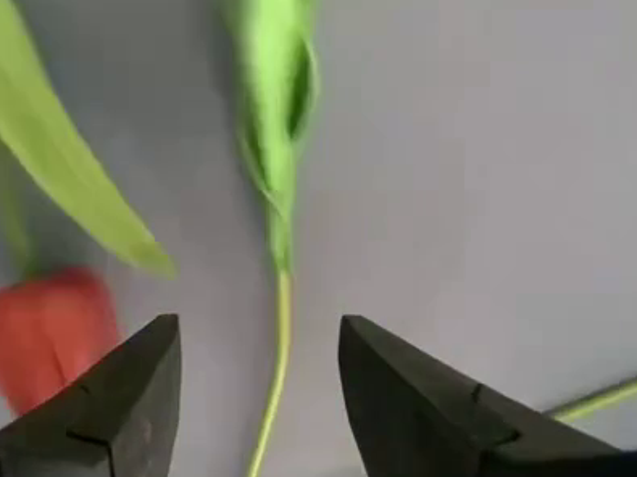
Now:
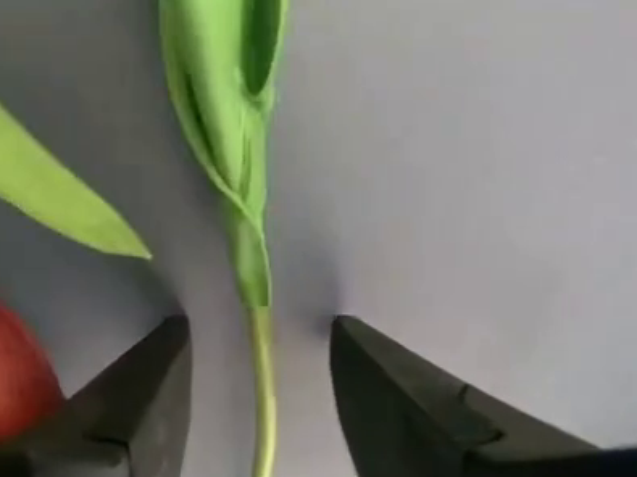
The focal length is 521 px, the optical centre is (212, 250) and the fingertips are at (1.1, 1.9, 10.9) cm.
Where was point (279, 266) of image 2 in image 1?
[302, 236]
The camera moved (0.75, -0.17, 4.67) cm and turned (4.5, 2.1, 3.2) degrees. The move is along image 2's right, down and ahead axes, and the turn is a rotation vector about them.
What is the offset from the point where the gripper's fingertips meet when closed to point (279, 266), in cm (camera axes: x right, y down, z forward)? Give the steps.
Match in image 1: (302, 236)
Lens distortion: small
Without the rotation = (302, 236) rotated by (-4.5, -2.1, -3.2) degrees = (283, 272)
Shift in y = 272 - 266 = 6 px, too small to triangulate
Depth ~ 10.5 cm
Right of the camera = (x - centre x) * depth / focal length = (279 - 212) * 10.5 / 521 = 1.4 cm
Down from the camera = (y - centre y) * depth / focal length = (266 - 250) * 10.5 / 521 = 0.3 cm
From the fingertips = (right, down, depth) - fingertips = (1.4, 0.3, 10.5) - (1.1, 1.9, 10.9) = (0.3, -1.6, -0.4) cm
Is that point where the fingertips would close? maybe
